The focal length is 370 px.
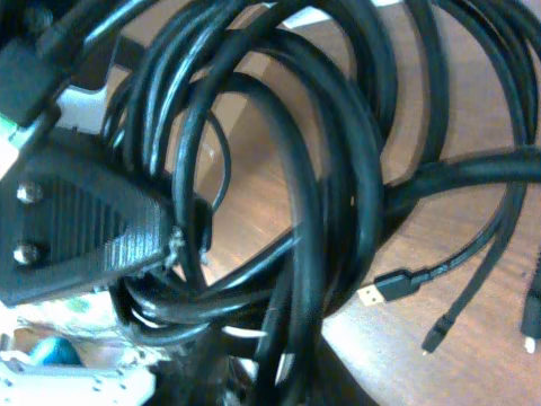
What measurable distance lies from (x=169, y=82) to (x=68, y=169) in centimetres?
4.3

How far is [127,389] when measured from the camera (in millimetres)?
446

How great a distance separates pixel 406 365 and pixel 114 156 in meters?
0.413

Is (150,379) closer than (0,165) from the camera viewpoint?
No

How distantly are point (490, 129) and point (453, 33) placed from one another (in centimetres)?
20.7

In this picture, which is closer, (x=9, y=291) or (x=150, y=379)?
(x=9, y=291)

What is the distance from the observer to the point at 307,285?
3.48 inches

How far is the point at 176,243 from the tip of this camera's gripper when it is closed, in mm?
36

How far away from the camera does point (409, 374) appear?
40.9cm

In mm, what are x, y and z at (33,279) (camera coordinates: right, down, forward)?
(-75, 24, 114)

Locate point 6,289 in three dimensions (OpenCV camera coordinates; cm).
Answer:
(-8.6, 2.8, 11.7)

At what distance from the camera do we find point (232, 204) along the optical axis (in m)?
0.856

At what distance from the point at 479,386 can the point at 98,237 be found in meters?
0.395

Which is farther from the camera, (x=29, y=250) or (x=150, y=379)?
(x=150, y=379)

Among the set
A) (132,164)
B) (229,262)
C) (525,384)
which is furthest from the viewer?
(229,262)

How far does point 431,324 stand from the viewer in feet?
1.361

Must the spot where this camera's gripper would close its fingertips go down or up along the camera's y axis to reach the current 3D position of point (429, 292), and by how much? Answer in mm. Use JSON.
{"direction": "down", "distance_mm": 71}

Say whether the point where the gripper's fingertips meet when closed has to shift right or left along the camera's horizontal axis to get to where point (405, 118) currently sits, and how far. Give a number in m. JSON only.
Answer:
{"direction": "right", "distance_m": 0.212}

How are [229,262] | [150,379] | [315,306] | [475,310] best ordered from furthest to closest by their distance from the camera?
[229,262]
[150,379]
[475,310]
[315,306]

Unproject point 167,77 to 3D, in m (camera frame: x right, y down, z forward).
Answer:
(-0.029, -0.036, 0.104)

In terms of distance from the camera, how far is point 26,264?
0.382 feet

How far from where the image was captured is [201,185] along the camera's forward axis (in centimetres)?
101.0

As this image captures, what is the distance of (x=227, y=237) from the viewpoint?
2.668 feet

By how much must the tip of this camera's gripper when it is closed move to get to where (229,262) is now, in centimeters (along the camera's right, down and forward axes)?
(-8.5, 9.0, 67.4)

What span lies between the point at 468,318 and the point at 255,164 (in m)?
0.570

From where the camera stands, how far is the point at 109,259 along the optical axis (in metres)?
0.105

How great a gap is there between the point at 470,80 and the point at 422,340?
0.359 m
